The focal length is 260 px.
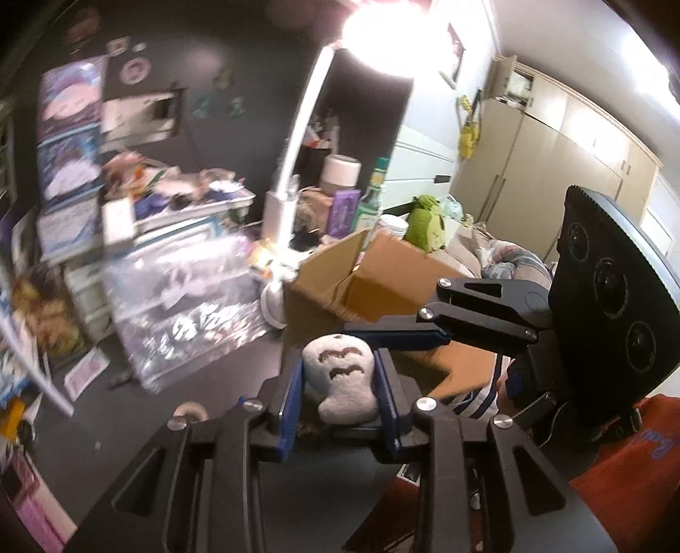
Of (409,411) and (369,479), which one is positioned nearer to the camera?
(409,411)

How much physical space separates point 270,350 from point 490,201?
2691 millimetres

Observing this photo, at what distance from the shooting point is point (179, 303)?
0.984 ft

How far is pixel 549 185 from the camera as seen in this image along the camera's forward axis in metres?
1.78

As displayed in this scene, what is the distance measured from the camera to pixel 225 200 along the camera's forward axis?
1.161 feet

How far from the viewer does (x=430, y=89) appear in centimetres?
101.4

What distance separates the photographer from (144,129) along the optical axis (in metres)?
0.30

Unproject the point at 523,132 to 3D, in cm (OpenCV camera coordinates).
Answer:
(182.1, -152.1, 173.8)

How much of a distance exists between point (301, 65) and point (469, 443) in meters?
0.71

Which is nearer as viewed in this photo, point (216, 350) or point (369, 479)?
point (369, 479)

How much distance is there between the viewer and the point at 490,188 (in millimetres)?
2189

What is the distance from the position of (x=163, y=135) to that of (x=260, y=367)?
44.8cm

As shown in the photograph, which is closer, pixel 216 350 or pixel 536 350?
pixel 536 350

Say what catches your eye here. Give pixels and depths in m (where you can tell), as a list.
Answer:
- open cardboard box (374,281): 0.355 m
- white lamp post (284,174): 0.457 m
- tape roll (191,411): 0.244 m
- small grey plush toy (342,379): 0.101 m
- clear plastic bag (187,315)

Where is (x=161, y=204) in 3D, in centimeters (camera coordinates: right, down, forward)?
(-24.5, -11.4, 28.6)

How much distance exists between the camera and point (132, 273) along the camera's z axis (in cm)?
25.1

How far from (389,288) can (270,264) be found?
23.3 centimetres

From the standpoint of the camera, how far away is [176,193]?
0.31m
